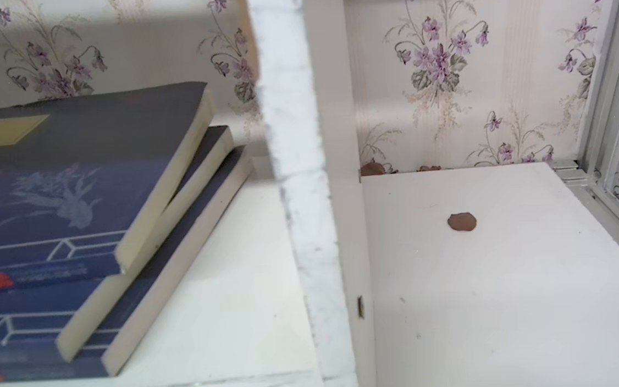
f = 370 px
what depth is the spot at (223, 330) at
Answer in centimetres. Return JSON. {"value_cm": 13.1}
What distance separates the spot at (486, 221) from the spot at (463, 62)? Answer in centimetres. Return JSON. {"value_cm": 20.3}
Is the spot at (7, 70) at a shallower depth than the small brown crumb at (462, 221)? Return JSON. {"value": false}
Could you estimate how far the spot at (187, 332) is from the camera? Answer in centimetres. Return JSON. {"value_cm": 13.3}
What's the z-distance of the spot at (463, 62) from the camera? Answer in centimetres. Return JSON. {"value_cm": 43.9}
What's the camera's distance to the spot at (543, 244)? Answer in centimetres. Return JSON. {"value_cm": 30.3}
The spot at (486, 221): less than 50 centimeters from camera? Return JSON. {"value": true}
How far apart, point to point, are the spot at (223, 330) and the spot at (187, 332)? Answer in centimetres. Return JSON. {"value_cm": 1.2}
